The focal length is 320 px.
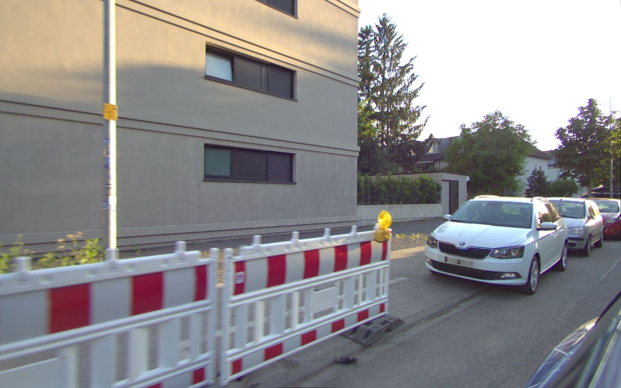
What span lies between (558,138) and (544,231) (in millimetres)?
23650

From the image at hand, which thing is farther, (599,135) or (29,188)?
(599,135)

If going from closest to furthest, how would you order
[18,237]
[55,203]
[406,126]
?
[18,237]
[55,203]
[406,126]

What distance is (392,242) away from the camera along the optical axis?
9.64m

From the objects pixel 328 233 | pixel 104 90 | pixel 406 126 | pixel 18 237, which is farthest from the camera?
pixel 406 126

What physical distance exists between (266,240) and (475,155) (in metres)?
25.4

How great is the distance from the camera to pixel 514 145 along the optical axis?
2870 cm

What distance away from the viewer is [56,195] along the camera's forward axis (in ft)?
23.5

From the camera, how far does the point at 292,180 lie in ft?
38.1

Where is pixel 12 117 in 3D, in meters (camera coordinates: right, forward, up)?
(-6.11, 6.67, 1.45)

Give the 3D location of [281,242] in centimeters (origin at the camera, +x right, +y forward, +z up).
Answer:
(-74, 948, -149)

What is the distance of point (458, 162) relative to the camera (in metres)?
31.4

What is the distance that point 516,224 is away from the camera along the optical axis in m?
5.41

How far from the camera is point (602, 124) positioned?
2186 centimetres

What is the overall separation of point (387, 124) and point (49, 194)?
119ft

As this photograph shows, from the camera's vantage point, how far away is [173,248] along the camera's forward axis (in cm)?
837

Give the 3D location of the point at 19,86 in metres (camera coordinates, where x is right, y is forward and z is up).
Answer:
(-6.06, 6.78, 2.11)

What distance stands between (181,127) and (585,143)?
87.8ft

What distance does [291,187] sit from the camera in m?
11.4

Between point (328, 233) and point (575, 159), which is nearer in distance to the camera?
point (328, 233)

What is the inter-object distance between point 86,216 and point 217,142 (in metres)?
3.81

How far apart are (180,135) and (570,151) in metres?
26.6

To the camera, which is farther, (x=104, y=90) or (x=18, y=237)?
(x=18, y=237)
